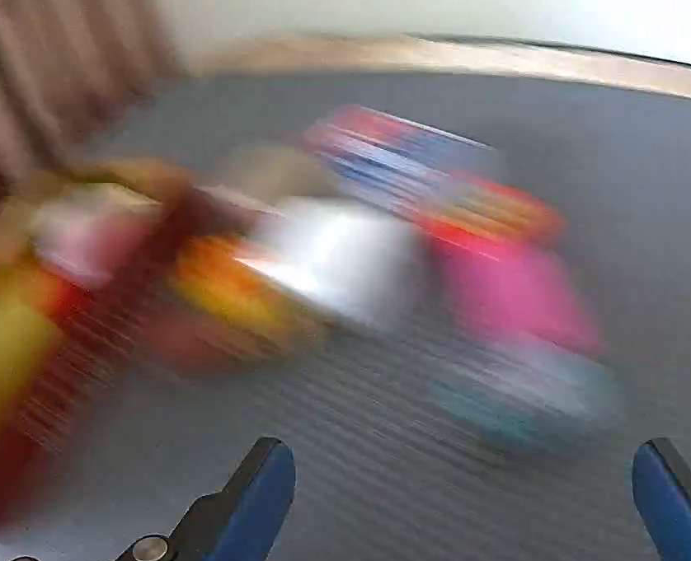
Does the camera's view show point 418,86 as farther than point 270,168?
Yes

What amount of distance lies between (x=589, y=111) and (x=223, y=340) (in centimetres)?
27.1

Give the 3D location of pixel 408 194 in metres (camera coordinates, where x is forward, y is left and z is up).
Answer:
(0.234, -0.029, 0.040)

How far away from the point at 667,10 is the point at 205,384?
43.6cm

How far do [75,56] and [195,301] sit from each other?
0.709 metres

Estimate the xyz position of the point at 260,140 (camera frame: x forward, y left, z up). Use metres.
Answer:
(0.408, 0.074, 0.115)

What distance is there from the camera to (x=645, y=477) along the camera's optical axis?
8.5 cm

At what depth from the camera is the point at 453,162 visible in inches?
9.49

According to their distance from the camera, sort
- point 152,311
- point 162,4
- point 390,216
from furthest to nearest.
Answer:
point 162,4, point 152,311, point 390,216

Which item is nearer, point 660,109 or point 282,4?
point 660,109

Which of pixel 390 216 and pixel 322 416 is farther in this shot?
pixel 390 216

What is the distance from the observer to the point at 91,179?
0.356 metres

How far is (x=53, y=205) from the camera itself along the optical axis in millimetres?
336

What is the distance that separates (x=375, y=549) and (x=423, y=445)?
0.042 meters

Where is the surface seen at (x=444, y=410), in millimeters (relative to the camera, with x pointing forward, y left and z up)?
(181, -36, -48)

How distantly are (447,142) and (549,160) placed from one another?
2.65 inches

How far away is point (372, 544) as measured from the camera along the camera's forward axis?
15.2cm

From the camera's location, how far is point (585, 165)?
0.261m

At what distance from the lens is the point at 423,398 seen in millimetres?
187

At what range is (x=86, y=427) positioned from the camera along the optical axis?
0.761 feet

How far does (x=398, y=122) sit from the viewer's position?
286 millimetres

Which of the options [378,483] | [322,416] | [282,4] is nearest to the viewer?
[378,483]
